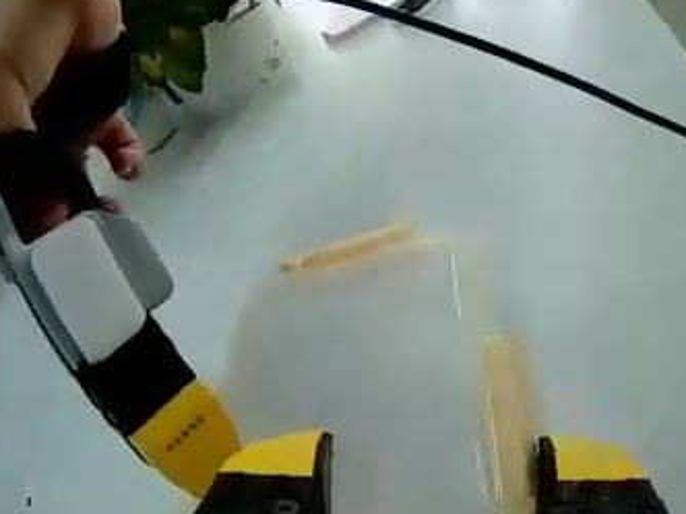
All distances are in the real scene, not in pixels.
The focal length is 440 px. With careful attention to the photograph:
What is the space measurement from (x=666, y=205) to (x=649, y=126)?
72mm

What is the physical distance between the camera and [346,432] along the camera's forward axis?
208 millimetres

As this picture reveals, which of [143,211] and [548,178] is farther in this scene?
[143,211]

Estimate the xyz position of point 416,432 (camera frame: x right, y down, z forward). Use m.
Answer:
(0.031, 0.082, 0.190)

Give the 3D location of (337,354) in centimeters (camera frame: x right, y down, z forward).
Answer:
(-0.4, 5.4, 24.4)

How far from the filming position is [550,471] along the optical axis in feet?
0.27

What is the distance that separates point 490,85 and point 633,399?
10.96 inches

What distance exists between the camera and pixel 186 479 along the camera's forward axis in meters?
0.11

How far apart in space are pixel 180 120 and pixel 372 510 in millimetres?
672

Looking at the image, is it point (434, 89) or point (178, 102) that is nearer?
point (434, 89)

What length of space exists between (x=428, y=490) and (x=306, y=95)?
440 millimetres

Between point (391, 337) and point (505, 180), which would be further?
point (505, 180)

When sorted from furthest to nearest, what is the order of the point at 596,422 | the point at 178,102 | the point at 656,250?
the point at 178,102
the point at 656,250
the point at 596,422

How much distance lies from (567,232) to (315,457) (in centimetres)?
18.4

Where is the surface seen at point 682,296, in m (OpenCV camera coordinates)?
(0.156, 0.021, 0.158)

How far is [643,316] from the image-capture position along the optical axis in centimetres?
16.5

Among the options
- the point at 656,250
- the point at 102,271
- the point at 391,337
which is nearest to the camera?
the point at 102,271

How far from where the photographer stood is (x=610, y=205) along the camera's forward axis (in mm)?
209

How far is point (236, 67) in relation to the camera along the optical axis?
20.81 inches

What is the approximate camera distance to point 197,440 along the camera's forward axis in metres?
0.11

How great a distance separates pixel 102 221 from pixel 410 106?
1.037 ft

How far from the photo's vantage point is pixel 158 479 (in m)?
0.25

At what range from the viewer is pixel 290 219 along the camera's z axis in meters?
0.35
